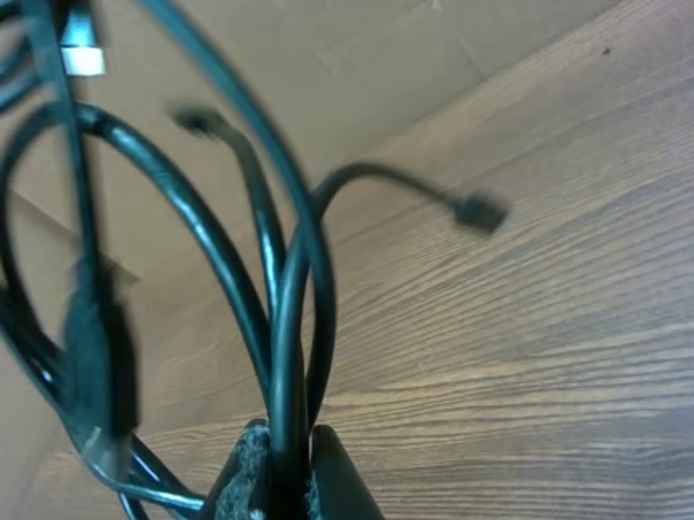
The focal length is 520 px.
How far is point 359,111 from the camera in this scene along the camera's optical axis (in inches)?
27.49

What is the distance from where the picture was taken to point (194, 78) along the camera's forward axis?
69.7 cm

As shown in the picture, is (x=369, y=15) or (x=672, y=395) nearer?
(x=672, y=395)

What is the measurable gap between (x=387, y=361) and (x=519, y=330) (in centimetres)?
12.2

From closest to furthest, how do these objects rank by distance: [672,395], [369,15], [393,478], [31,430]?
[672,395] → [393,478] → [369,15] → [31,430]

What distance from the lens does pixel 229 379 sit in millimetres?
633

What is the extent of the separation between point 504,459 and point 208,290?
57.9 cm

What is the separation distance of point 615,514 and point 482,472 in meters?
0.08

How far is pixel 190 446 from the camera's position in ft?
1.99

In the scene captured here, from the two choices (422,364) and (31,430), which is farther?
(31,430)

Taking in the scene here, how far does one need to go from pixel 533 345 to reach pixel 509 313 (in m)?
0.04

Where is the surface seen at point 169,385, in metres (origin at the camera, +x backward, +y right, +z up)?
(-0.728, -0.253, -0.179)

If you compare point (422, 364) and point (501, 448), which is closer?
point (501, 448)

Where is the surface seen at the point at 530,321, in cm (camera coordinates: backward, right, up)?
(-40.0, 13.5, -4.5)

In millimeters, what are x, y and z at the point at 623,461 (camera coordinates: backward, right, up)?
(-307, 155, -114)

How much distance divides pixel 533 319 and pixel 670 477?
13.6 cm

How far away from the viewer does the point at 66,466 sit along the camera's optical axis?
2.655 ft

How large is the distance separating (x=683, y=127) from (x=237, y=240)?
2.071 ft

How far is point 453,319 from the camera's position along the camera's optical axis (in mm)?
451

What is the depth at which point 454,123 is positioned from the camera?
2.050ft

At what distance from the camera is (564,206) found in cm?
44.2

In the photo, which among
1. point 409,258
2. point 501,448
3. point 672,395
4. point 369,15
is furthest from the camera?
point 369,15

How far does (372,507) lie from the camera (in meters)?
0.07
